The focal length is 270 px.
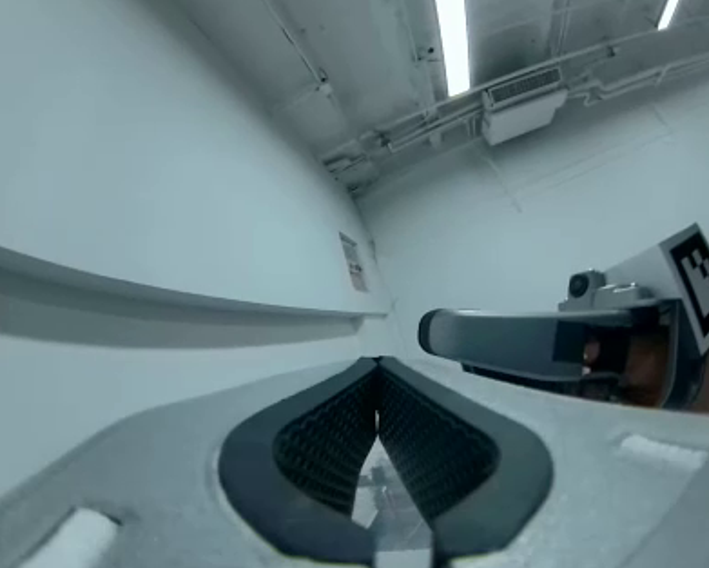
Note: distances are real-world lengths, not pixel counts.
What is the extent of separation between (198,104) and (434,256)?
8.592 ft

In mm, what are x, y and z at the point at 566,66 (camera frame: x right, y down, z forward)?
(2468, -2411, 1955)

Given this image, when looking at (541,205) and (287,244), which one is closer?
(287,244)

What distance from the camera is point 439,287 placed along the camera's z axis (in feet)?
9.637

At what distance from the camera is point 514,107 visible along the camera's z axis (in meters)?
2.126

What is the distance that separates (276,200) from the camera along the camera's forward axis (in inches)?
63.38

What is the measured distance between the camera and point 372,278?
2.931 m

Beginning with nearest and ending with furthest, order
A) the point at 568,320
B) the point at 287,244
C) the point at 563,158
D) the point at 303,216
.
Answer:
the point at 568,320, the point at 287,244, the point at 303,216, the point at 563,158

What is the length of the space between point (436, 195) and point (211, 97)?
101.26 inches

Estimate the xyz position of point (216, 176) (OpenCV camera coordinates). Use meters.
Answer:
(-0.647, -0.467, 1.136)

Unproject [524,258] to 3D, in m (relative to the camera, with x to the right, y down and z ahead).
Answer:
(1.806, -0.210, 2.590)

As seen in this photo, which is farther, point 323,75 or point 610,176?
point 610,176

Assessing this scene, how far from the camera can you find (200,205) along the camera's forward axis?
1010mm

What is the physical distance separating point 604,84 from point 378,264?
138.74 inches

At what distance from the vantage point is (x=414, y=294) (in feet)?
9.991

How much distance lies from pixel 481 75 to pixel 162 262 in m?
3.276

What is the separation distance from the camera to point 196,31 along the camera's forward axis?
111.7cm

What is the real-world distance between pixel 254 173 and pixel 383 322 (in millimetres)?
1965

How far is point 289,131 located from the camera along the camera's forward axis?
7.013 feet

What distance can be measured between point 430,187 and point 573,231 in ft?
5.684

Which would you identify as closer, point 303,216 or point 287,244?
point 287,244

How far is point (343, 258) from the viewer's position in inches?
92.25

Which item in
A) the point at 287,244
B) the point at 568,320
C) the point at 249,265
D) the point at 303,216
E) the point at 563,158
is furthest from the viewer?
the point at 563,158
